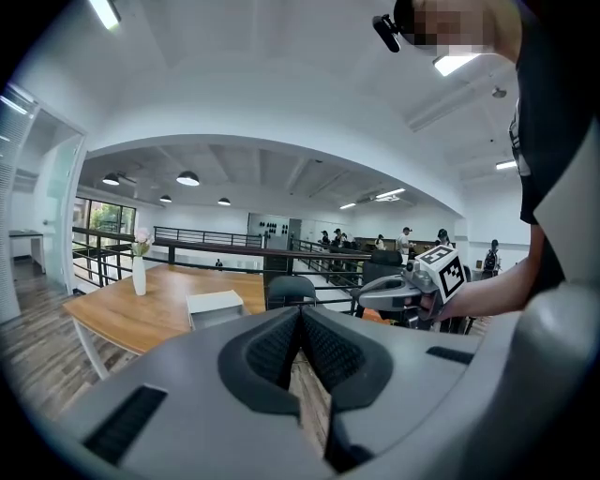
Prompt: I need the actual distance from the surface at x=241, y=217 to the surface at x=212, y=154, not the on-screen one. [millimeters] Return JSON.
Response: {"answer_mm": 3597}

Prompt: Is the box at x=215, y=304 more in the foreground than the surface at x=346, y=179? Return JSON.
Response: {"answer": true}

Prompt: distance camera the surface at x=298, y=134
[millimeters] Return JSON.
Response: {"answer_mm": 1582}

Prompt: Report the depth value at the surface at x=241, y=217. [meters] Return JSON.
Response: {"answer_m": 7.21}

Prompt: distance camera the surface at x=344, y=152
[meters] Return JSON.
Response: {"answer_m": 1.75}

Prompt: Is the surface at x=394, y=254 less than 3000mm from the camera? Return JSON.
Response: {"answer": true}

